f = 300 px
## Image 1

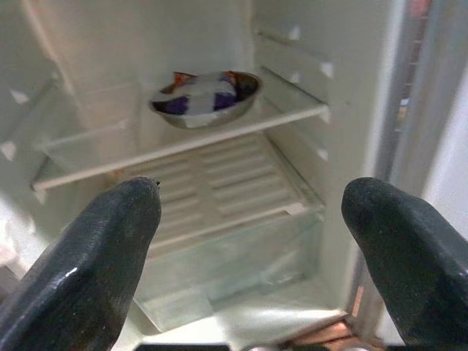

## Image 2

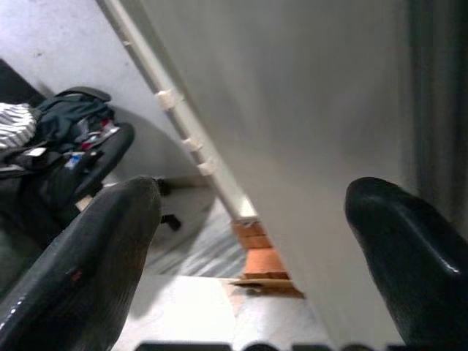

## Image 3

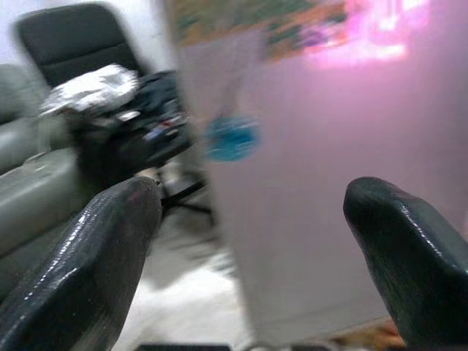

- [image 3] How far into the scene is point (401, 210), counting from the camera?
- Approximately 2.9 inches.
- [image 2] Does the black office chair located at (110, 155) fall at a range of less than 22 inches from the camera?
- No.
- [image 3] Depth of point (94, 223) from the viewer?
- Approximately 2.6 inches.
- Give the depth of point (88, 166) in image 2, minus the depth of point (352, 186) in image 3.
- 36.1 inches.
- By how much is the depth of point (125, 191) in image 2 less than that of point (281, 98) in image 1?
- 16.0 inches.
